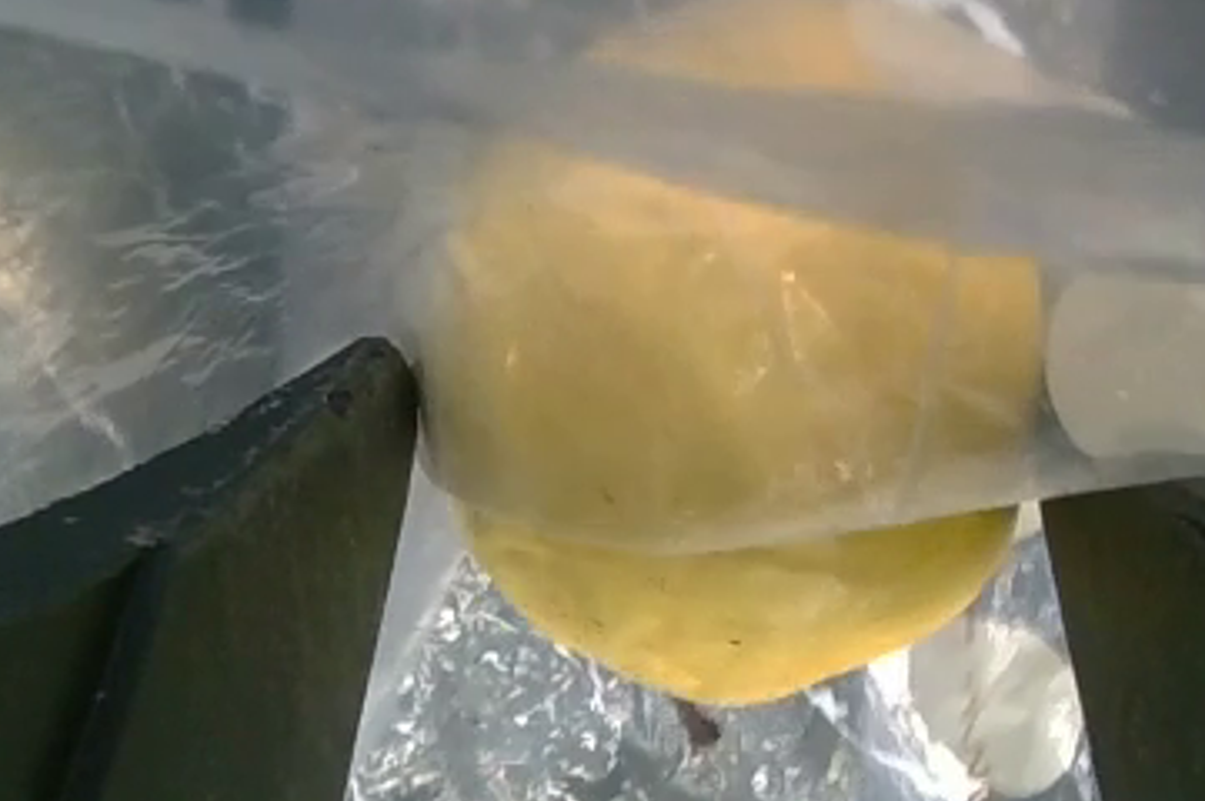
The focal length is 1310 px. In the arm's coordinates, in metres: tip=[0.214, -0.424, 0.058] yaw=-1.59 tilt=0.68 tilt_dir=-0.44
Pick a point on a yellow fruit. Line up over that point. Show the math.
Yellow fruit: pixel (742, 372)
Going straight down, the gripper lands at: (729, 384)
Error right in the picture ~ -0.006 m
Error up in the picture ~ 0.010 m
Picture right, in the arm's axes = (cos(yaw), sin(yaw)) = (cos(-1.59), sin(-1.59)) = (-0.019, -1.000)
Picture up, in the arm's axes = (-sin(yaw), cos(yaw)) = (1.000, -0.019)
Move = error right * picture right + error up * picture up = -0.006 * (-0.019, -1.000) + 0.010 * (1.000, -0.019) = (0.010, 0.006) m
Target = tip + move = (0.214, -0.424) + (0.010, 0.006) = (0.224, -0.418) m
Distance to move = sqrt(0.010**2 + 0.006**2) = 0.012 m
Lined up before the move (within 0.02 m)? 0.012 < 0.02, so yes
